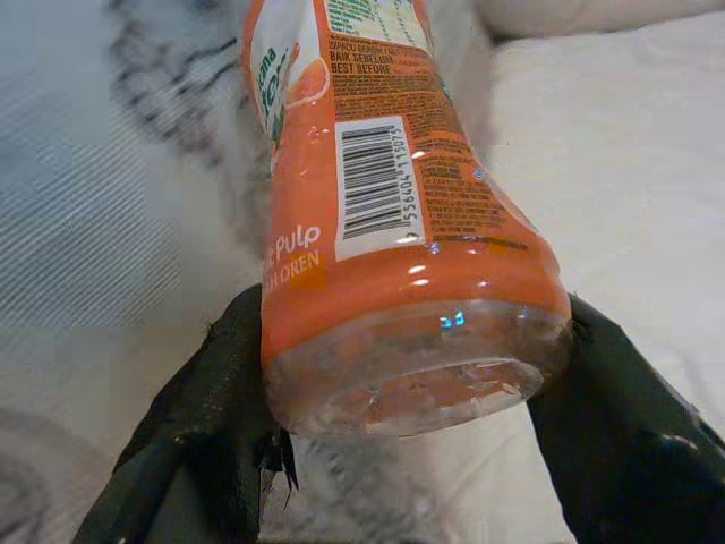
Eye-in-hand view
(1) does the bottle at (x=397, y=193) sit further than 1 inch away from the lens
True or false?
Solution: true
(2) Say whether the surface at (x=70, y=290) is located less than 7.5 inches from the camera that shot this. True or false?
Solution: true
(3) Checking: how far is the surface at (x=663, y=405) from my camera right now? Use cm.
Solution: approximately 6.2 centimeters
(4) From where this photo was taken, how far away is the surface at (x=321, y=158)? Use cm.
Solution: approximately 7.9 centimeters
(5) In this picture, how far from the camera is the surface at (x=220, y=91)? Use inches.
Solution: approximately 6.3 inches
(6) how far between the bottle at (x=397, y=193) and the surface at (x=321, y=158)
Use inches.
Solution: approximately 0.7 inches
